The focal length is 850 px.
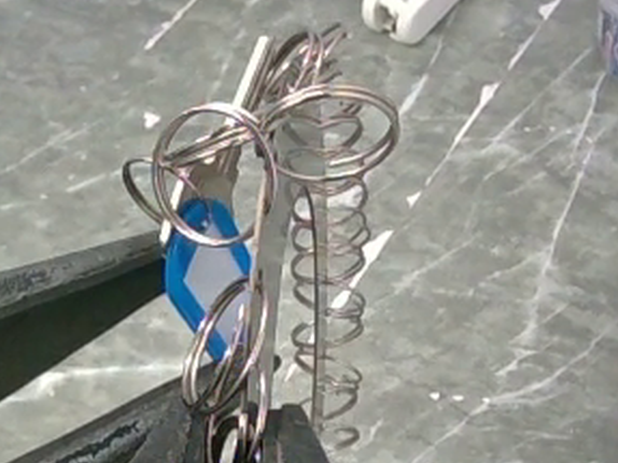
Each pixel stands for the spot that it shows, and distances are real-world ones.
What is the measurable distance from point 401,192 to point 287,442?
365mm

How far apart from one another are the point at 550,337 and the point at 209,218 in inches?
11.50

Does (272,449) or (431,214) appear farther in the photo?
(431,214)

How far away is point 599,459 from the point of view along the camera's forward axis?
37.2 centimetres

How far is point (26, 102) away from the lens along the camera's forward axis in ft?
1.89

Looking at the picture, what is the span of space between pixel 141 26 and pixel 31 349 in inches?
18.17

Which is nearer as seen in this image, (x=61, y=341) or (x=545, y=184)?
(x=61, y=341)

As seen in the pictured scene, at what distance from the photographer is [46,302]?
6.12 inches

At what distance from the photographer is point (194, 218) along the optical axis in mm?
158

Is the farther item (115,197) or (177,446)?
(115,197)

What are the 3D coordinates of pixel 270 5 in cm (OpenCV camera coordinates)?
(-2.6, -15.0, 58.2)

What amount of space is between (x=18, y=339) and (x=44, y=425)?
0.29 m

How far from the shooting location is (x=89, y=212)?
51.1cm

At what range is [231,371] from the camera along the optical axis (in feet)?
0.45

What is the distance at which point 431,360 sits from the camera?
1.359 feet

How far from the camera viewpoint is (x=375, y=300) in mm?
439

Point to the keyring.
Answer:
(319, 192)

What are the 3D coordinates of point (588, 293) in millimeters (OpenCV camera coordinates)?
(137, 31, 419)
